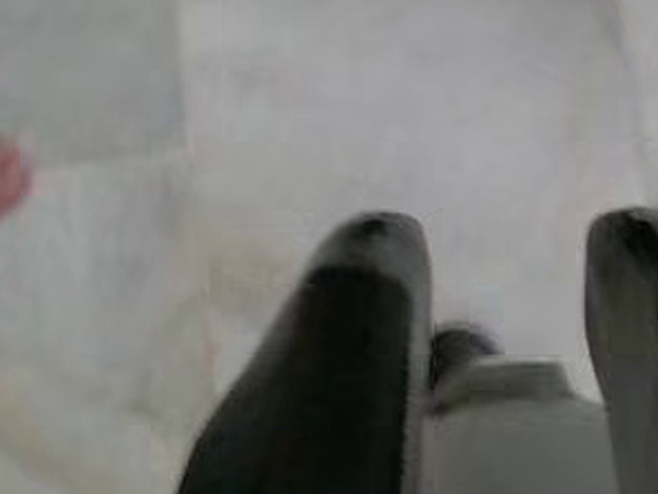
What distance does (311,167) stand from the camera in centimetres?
65.2

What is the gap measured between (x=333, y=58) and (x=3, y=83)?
0.244m

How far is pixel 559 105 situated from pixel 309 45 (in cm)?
18.6

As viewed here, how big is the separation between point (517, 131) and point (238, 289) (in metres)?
0.227

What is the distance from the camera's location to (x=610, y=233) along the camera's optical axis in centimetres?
9.3

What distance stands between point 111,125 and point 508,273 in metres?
0.305

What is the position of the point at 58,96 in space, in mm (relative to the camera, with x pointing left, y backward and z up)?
(194, -682, 110)

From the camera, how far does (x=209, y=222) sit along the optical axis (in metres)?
0.661

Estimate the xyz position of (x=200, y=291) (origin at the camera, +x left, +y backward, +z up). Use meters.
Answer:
(0.088, -0.660, -0.031)

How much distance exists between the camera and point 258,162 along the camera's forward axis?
0.658 meters

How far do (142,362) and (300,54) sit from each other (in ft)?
0.805

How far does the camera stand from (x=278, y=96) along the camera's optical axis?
65.7 centimetres

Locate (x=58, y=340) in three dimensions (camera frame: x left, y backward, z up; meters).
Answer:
(0.188, -0.675, -0.065)

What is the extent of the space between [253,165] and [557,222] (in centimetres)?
22.0

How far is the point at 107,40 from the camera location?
2.226 feet

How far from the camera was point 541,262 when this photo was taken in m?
0.624

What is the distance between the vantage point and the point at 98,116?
26.64 inches

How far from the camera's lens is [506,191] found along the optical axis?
63.0cm
